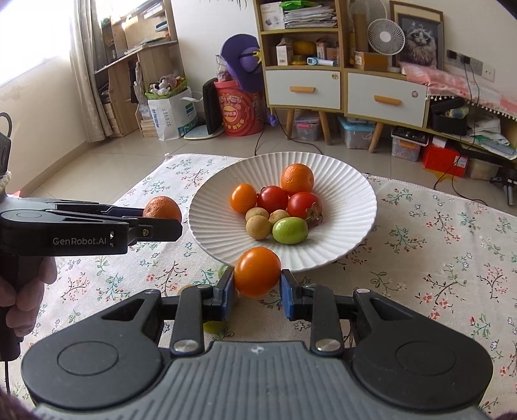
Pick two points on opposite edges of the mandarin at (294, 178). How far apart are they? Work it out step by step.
Actual span ≈ 3.9 cm
Edges: (280, 182), (313, 175)
Span in pixels = √((313 − 280)² + (182 − 175)²) = 34 px
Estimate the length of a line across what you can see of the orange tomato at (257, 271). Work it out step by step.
Actual span ≈ 2.9 cm
Edges: (248, 297), (266, 248)
Span in pixels = √((266 − 248)² + (297 − 248)²) = 52 px
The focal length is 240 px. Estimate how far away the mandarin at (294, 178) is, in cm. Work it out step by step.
Distance from the camera = focal length × actual span ÷ span in pixels = 240 × 3.9 ÷ 34 = 27.5 cm
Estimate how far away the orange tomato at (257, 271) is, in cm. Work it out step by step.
Distance from the camera = focal length × actual span ÷ span in pixels = 240 × 2.9 ÷ 52 = 13.4 cm
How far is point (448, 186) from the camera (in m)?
0.78
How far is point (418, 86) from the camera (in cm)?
69.6
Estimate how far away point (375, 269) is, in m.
0.22
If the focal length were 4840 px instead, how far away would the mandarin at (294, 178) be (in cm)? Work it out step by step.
Distance from the camera = focal length × actual span ÷ span in pixels = 4840 × 3.9 ÷ 34 = 555.2 cm
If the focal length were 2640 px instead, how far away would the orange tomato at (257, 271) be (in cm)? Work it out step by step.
Distance from the camera = focal length × actual span ÷ span in pixels = 2640 × 2.9 ÷ 52 = 147.2 cm
